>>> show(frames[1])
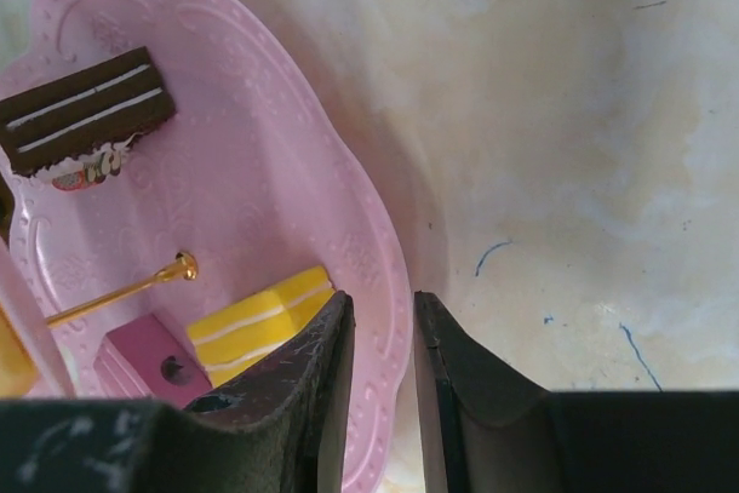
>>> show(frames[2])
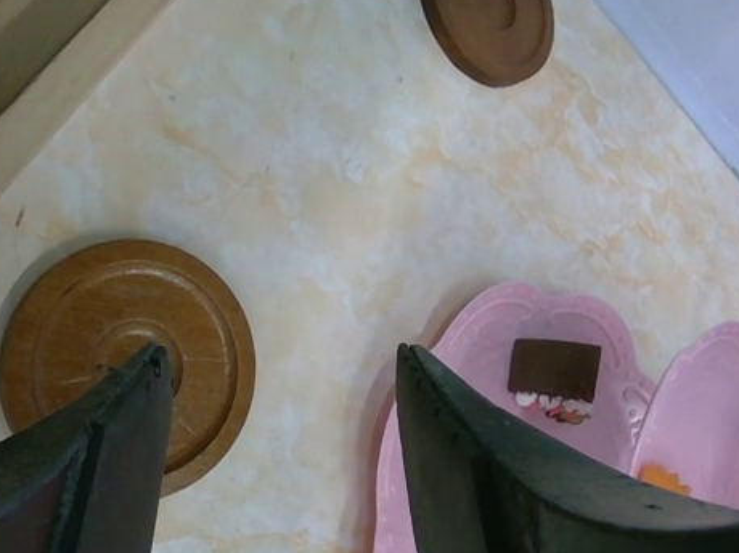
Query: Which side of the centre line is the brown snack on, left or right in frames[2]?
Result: Right.
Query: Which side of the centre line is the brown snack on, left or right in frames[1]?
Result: Left.
